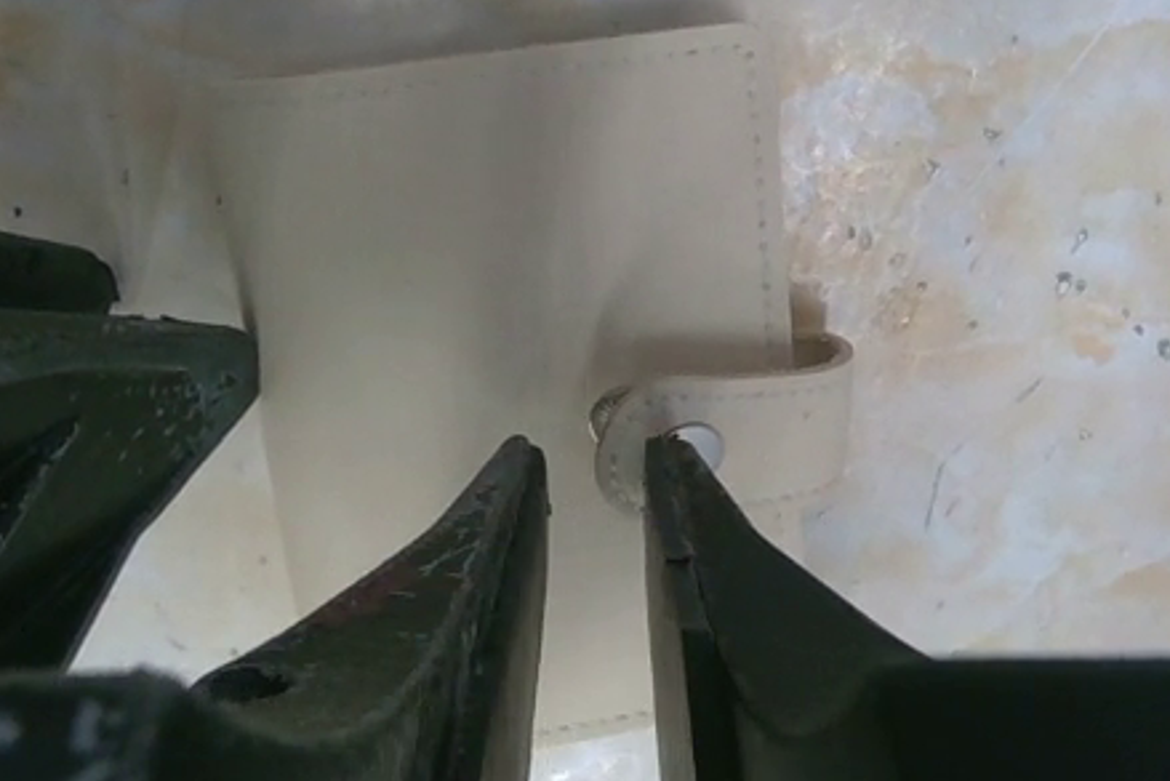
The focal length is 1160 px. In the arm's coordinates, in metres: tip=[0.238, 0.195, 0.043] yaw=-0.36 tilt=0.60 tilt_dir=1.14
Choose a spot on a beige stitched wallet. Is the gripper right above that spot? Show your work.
Beige stitched wallet: pixel (507, 243)
Going straight down, the gripper lands at: (595, 409)
Gap right in the image ~ -0.011 m
Gap up in the image ~ 0.025 m
Image right, in the arm's axes = (cos(yaw), sin(yaw)) = (cos(-0.36), sin(-0.36)) = (0.936, -0.352)
Image up, in the arm's axes = (-sin(yaw), cos(yaw)) = (0.352, 0.936)
Move = gap right * image right + gap up * image up = -0.011 * (0.936, -0.352) + 0.025 * (0.352, 0.936) = (-0.001, 0.027) m
Target = tip + move = (0.238, 0.195) + (-0.001, 0.027) = (0.237, 0.222) m
Length of the move = sqrt((-0.001)**2 + 0.027**2) = 0.027 m
Lined up (within 0.02 m)? 0.027 >= 0.02, so no
